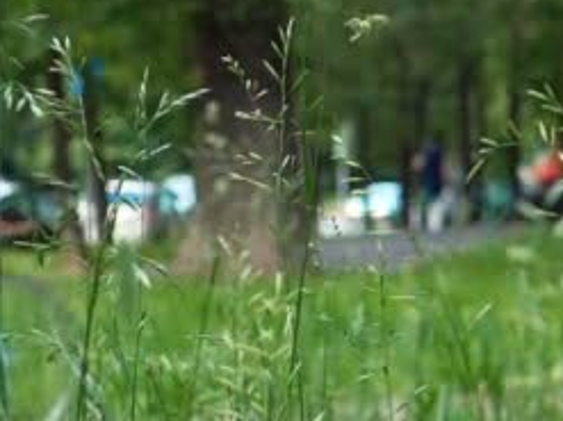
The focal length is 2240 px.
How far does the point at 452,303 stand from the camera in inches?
153

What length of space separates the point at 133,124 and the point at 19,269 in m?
0.92

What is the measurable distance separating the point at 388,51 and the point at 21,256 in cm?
4556

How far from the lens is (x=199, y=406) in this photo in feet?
7.82

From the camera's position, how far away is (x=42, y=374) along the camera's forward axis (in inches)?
147

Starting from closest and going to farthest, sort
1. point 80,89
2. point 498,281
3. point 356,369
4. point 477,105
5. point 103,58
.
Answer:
point 80,89
point 356,369
point 498,281
point 103,58
point 477,105

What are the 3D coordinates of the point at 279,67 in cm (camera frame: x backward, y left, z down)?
(-229, 0, -15)

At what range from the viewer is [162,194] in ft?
9.39

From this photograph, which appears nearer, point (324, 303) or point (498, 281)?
point (324, 303)

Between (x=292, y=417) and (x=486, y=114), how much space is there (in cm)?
5771

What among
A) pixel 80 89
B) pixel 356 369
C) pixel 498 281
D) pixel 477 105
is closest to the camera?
pixel 80 89

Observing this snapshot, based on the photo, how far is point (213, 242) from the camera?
2775 mm

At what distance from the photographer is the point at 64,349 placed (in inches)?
85.9

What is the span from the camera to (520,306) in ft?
17.5

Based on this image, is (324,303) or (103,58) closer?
(324,303)

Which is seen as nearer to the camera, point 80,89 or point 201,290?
point 80,89

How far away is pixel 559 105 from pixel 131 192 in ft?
1.54

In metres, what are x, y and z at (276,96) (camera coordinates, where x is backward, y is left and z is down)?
(-2.43, 0.00, -0.12)

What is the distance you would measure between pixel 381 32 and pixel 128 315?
421mm

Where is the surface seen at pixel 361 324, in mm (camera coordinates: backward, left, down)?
(-2515, -90, 128)

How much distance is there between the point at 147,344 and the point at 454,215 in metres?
2.47

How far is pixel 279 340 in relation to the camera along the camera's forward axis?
238 cm

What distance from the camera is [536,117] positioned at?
8.45ft
